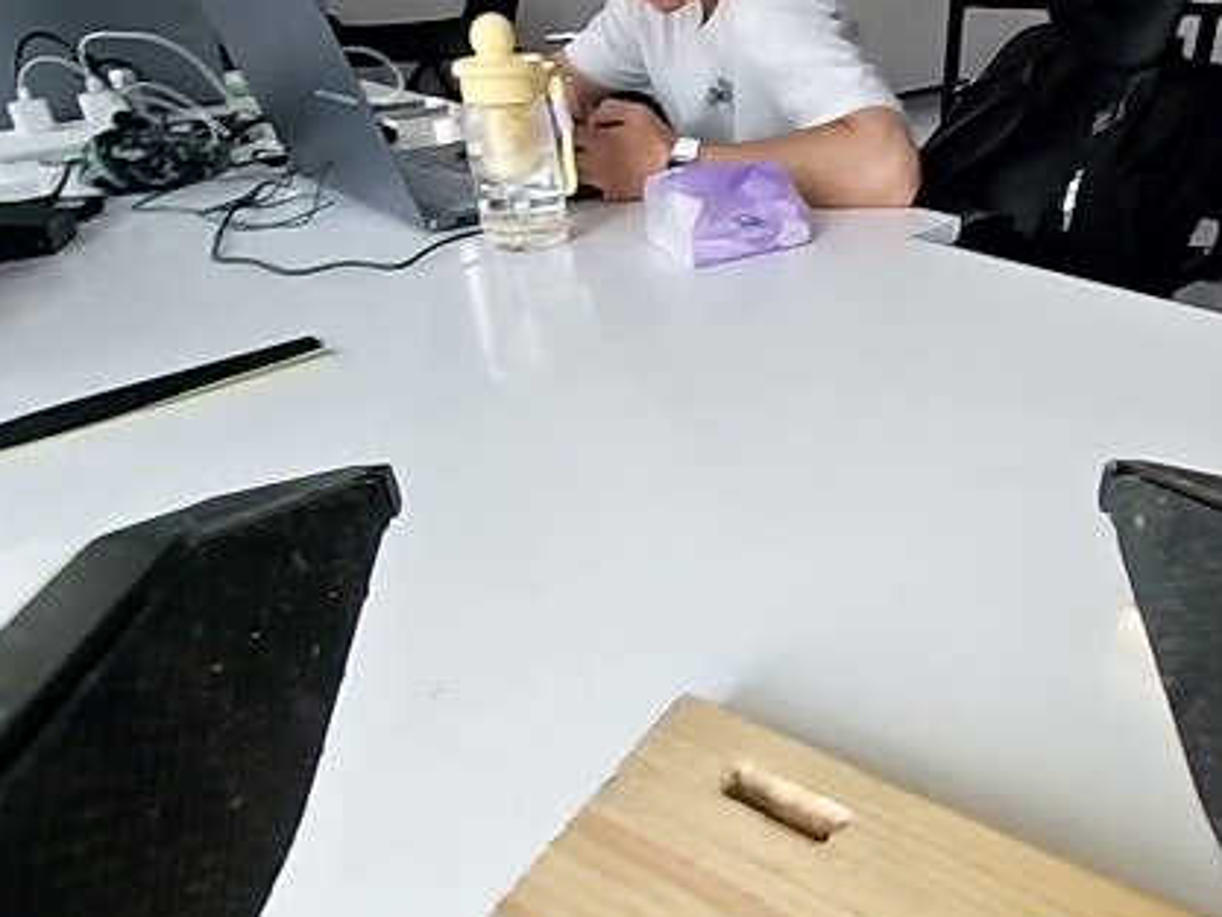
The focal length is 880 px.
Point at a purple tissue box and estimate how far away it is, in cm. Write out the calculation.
Position in the image: (710, 212)
Edge pixels: (649, 225), (799, 195)
Size in pixels = √((799 − 649)² + (225 − 195)²) = 153 px
Actual size ≈ 13.1 cm
Distance from the camera = focal length × actual size / size in pixels = 880 × 13.1 / 153 = 75.3 cm
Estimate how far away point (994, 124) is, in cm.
117.5
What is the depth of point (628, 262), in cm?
77.9
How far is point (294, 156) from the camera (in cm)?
99.9
